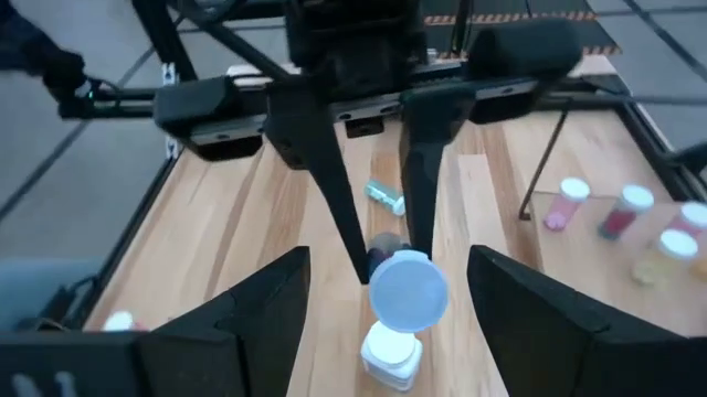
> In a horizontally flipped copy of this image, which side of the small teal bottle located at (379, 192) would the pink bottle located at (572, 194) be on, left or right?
Left
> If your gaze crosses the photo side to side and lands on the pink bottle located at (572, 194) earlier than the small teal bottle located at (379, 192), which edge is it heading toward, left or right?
Left
